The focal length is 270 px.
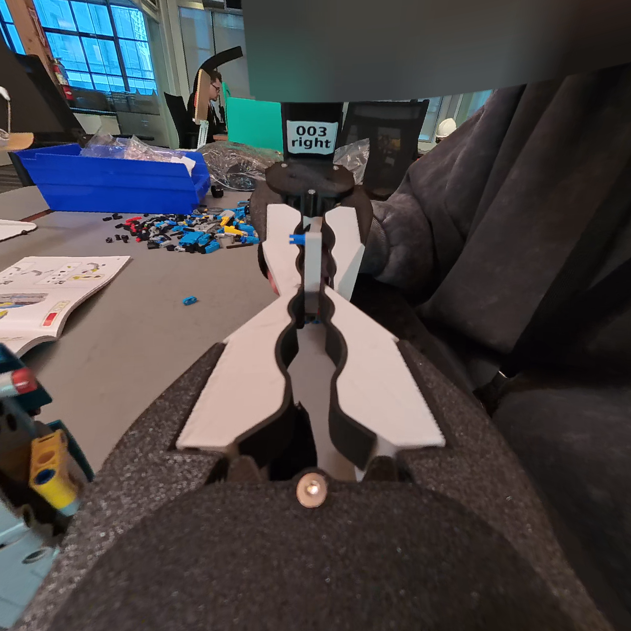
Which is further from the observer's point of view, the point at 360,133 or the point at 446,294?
the point at 360,133

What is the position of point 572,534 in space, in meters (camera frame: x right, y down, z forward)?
(0.134, 0.114, 0.142)

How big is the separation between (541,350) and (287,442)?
19.9cm

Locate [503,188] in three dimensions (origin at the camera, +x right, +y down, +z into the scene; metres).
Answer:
(0.150, -0.102, 0.217)

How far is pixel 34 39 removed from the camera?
288.1cm

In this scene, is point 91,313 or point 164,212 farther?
point 164,212

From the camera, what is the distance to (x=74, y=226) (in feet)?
1.589

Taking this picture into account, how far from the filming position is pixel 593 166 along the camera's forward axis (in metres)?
0.168

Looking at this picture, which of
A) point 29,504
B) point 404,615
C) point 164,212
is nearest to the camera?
point 404,615

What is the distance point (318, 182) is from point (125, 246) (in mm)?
374

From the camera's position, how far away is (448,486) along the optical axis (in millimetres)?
56

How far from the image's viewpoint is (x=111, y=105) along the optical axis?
4.703 m

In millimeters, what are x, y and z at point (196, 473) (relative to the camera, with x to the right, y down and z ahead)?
(-25, 33, 58)

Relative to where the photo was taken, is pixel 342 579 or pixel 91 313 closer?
pixel 342 579

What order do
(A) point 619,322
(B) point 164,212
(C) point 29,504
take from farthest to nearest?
(B) point 164,212, (A) point 619,322, (C) point 29,504

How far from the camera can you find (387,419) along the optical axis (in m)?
0.069

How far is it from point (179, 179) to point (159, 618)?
0.641 m

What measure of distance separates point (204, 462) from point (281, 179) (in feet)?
0.691

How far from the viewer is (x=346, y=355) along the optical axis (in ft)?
0.294

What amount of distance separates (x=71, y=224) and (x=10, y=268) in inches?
7.48

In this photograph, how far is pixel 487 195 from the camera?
25.1cm

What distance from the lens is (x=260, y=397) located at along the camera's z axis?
0.075 m

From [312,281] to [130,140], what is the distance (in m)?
0.698
